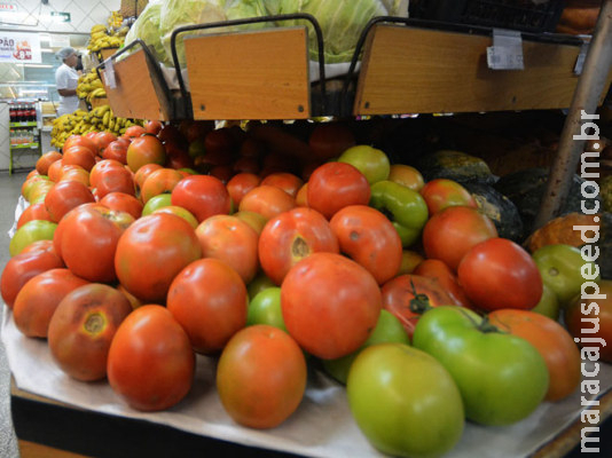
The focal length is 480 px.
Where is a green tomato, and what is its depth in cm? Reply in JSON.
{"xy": [484, 364], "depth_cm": 30.4}
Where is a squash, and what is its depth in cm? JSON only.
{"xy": [534, 191], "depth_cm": 62.8}
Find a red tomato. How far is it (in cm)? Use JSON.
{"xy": [330, 305], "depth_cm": 31.8}
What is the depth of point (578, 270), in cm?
43.7
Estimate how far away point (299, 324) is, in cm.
32.6
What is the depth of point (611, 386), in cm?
36.1
